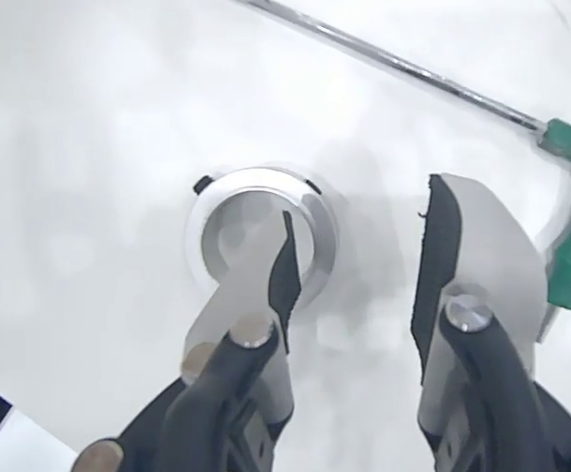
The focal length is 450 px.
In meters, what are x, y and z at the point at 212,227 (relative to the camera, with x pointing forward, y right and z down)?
(0.159, -0.025, -0.003)

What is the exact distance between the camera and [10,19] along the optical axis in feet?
0.53

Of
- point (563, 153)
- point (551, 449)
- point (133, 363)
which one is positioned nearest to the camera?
point (551, 449)

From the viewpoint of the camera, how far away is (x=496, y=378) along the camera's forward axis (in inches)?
2.79

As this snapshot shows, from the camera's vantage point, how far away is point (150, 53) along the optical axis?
6.02 inches

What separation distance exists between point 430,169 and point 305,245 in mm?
49

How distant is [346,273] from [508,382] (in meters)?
0.09

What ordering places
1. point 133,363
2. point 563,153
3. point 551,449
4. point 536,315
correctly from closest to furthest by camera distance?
point 551,449 → point 536,315 → point 563,153 → point 133,363

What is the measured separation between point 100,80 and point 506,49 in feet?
0.44

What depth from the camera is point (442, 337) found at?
0.264ft

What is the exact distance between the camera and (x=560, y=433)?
0.07m

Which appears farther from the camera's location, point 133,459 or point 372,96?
point 372,96

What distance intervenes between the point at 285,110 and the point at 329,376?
9.4 centimetres

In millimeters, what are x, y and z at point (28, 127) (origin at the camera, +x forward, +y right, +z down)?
(165, -88, -38)

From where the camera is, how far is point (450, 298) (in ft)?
0.28

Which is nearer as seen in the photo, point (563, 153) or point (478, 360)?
point (478, 360)

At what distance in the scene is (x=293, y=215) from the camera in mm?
152

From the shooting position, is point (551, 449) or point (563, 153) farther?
point (563, 153)

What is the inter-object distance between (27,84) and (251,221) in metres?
0.09

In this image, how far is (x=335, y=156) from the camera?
147 millimetres

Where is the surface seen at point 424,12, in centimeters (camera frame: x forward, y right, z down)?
(13.3, 4.3, -7.2)

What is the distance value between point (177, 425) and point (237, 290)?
3.3 centimetres

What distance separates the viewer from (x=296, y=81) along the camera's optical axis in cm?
14.5
